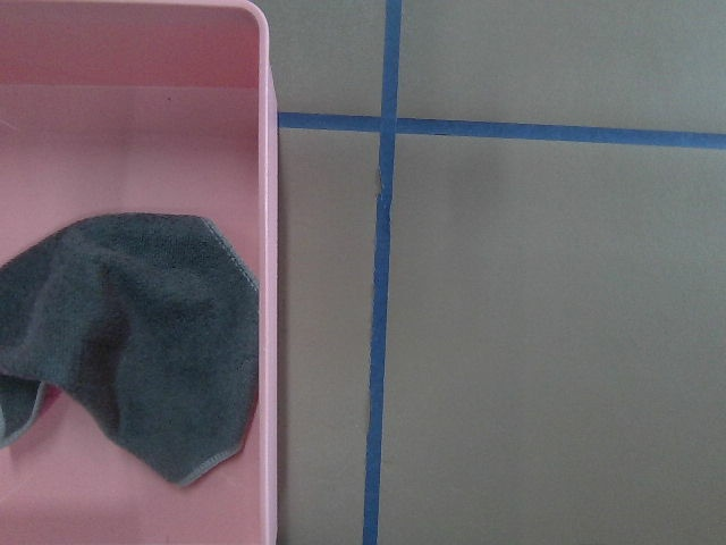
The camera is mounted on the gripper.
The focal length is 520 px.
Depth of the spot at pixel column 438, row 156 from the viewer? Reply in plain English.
The estimated depth of the spot at pixel column 438, row 156 from the camera is 349 mm.
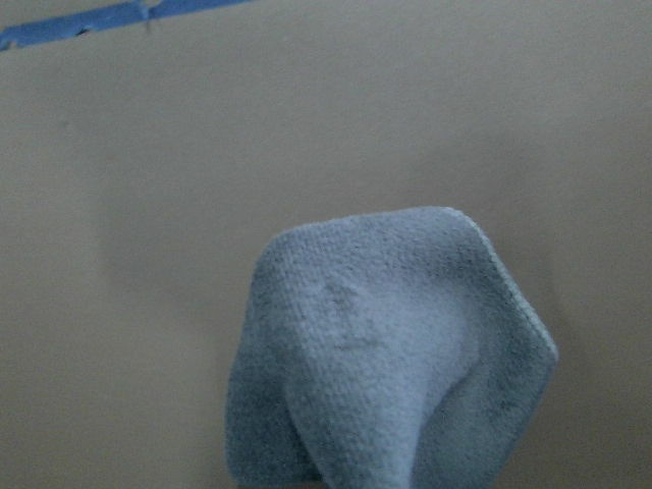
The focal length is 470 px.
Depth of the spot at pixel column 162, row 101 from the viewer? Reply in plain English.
The estimated depth of the spot at pixel column 162, row 101 from the camera is 212 mm.
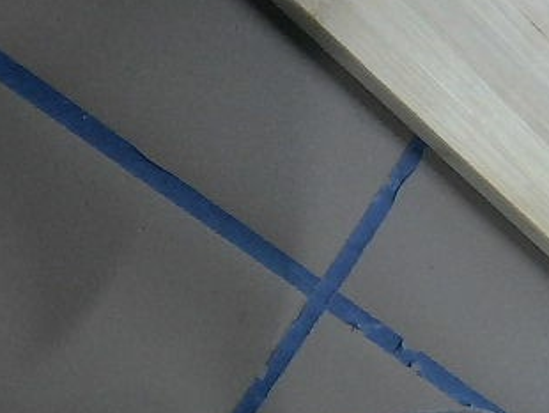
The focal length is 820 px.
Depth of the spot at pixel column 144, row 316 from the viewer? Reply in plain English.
The estimated depth of the spot at pixel column 144, row 316 from the camera is 349 mm.
